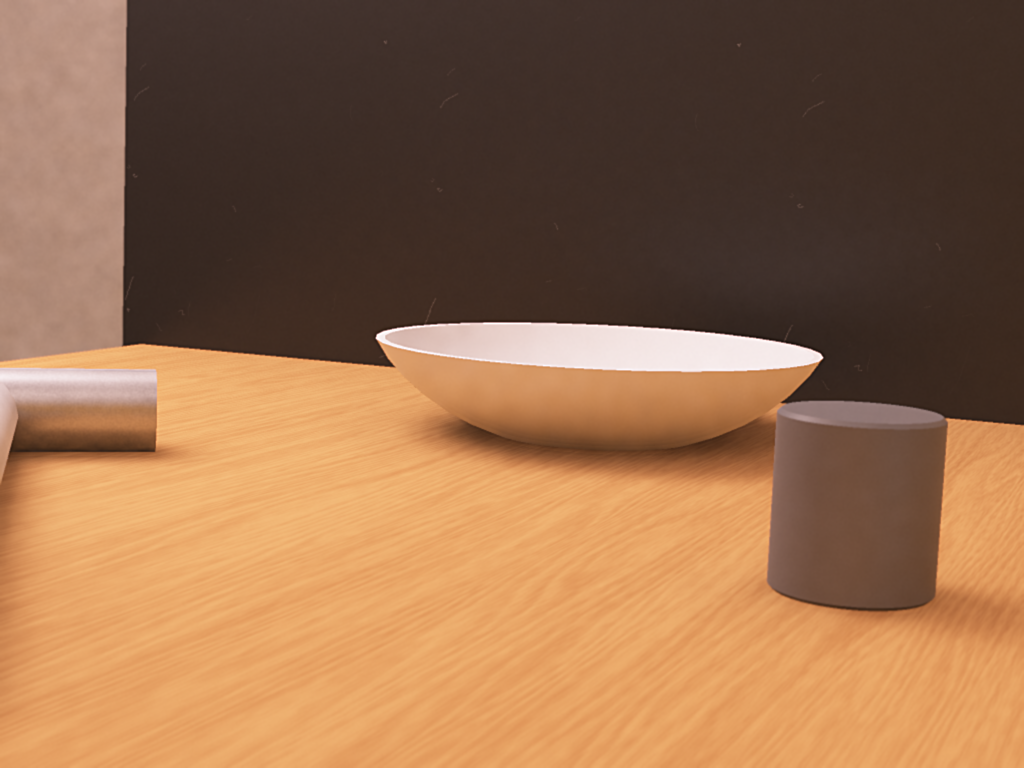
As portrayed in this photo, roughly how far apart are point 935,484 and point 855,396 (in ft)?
1.141

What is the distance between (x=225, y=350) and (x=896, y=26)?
14.28 inches

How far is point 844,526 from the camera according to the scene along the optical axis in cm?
38.0

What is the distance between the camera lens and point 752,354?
26.30 inches

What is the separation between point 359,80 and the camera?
0.808 meters

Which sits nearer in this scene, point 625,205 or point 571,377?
point 571,377

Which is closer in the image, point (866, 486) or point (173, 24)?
point (866, 486)

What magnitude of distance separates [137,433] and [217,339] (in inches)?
12.47

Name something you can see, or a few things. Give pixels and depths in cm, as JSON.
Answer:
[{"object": "cylinder", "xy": [856, 505], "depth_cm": 37.9}]

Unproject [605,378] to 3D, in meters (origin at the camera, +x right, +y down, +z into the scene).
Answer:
(0.030, -0.002, 0.548)

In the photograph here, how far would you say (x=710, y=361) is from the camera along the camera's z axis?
2.233ft

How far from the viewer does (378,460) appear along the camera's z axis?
1.818 ft

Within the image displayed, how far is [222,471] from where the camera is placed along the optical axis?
0.523 m

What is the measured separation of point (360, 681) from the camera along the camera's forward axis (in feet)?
1.033

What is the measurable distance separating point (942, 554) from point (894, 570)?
0.070 m

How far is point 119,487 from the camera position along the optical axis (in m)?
0.491

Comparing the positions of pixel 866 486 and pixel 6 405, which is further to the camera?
pixel 6 405

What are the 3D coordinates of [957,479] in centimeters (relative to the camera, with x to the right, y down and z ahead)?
(14.8, 3.2, 56.3)
